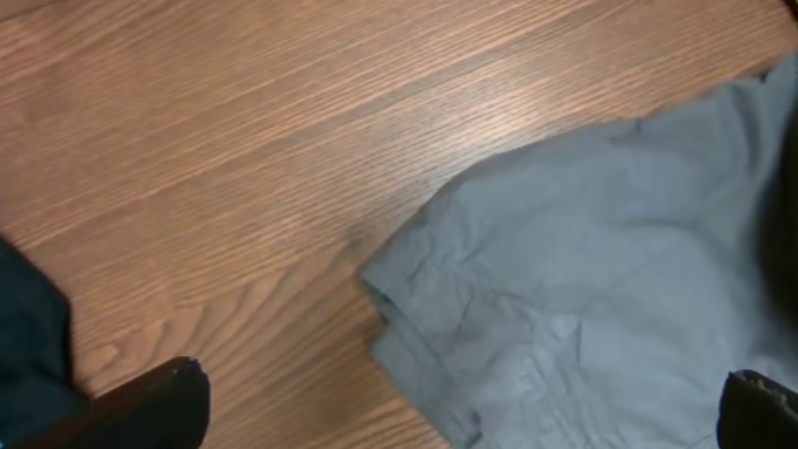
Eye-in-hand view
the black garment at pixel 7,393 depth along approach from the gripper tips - 17.7 centimetres
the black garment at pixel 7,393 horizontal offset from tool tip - 29.1 centimetres left
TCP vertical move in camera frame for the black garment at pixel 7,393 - down
